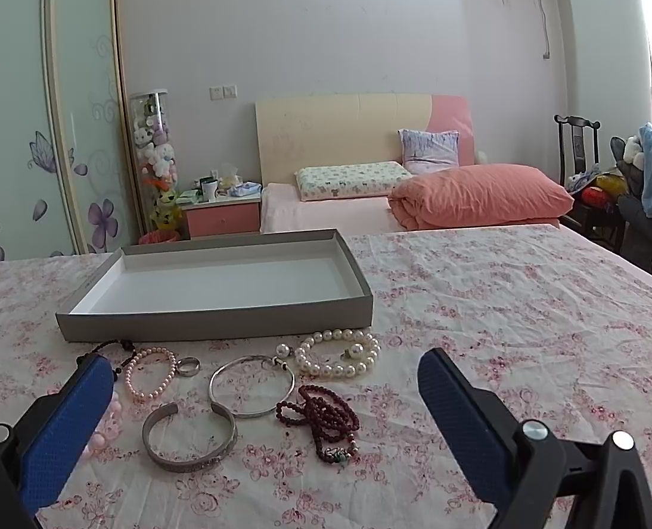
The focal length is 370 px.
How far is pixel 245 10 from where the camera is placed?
1.951 m

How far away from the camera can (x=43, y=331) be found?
0.334 metres

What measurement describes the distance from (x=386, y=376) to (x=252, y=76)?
2.321 meters

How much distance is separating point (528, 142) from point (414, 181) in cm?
182.8

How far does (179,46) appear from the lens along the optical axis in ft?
6.474

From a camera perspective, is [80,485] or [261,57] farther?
[261,57]

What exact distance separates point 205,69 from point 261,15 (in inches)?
20.62

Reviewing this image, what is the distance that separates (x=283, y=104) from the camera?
2.179 meters

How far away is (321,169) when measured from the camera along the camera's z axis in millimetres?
2231

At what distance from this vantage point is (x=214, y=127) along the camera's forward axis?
2.227 metres

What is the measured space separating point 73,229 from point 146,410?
1.658 metres

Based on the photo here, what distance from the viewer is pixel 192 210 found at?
6.743ft

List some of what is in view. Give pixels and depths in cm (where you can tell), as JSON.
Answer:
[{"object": "shallow grey box", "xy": [206, 325], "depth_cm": 32.9}, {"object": "small pink pearl bracelet", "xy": [151, 375]}, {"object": "thin silver bangle", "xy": [252, 390]}, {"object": "ring", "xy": [191, 365]}, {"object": "silver cuff", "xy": [188, 436], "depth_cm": 22.8}]

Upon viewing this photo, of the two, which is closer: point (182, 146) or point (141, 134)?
point (141, 134)

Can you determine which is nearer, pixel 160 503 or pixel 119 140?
pixel 160 503

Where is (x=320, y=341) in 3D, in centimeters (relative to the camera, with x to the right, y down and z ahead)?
(-0.4, 7.1, 33.9)

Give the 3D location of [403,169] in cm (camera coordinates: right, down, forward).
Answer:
(48.8, -57.5, 217.7)

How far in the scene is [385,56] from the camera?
7.215ft
